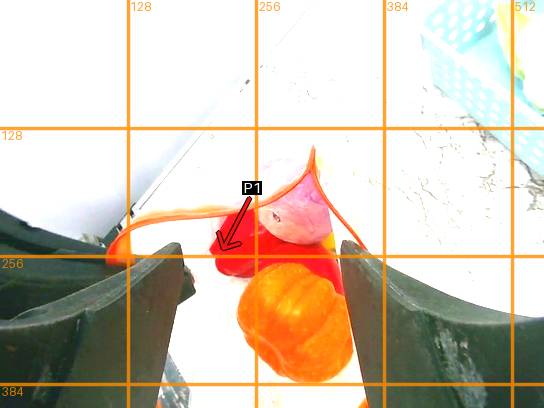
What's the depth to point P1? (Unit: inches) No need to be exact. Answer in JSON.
{"result_in": 13}
